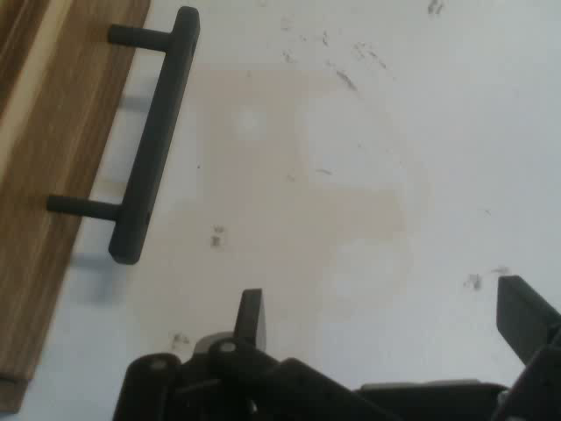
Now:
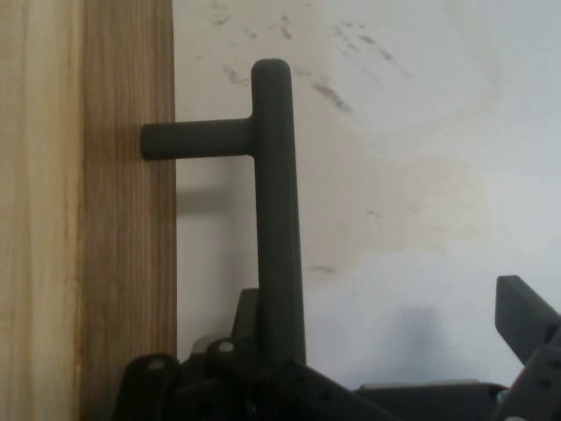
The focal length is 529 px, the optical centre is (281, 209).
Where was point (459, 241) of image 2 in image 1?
[410, 171]
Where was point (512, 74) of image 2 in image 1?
[457, 88]
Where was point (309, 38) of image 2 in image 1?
[339, 47]
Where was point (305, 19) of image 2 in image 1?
[338, 37]
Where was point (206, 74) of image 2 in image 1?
[272, 54]
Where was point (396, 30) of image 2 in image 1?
[392, 53]
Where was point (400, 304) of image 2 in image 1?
[367, 199]
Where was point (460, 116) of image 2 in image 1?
[422, 105]
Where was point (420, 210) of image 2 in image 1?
[389, 150]
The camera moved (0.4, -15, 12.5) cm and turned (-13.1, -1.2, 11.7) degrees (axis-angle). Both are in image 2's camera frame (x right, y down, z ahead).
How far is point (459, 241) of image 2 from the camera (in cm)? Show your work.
Same point in image 1: (410, 171)
Lens distortion: small
Corrected for the turn = (410, 171) rotated by (13.1, 1.2, -11.7) degrees = (405, 17)
Parallax in y = 17 - 241 = -224 px
Pixels from centre = 17 - 209 = -192 px
Depth = (focal length × move down - pixels from centre × move ahead) / parallax = (529 × (-15) - (-192) × 12.5) / (-224) = (-7935 - (-2400)) / (-224) = -5535 / (-224) = 24.7 cm
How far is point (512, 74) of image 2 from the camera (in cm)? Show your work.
Same point in image 1: (457, 88)
Lens distortion: small
Corrected for the turn = (457, 88) rotated by (13.1, 1.2, -11.7) degrees = (442, -89)
Parallax in y = -89 - 74 = -163 px
Pixels from centre = -89 - 209 = -298 px
Depth = (focal length × move down - pixels from centre × move ahead) / parallax = (529 × (-15) - (-298) × 12.5) / (-163) = (-7935 - (-3725)) / (-163) = -4210 / (-163) = 25.8 cm
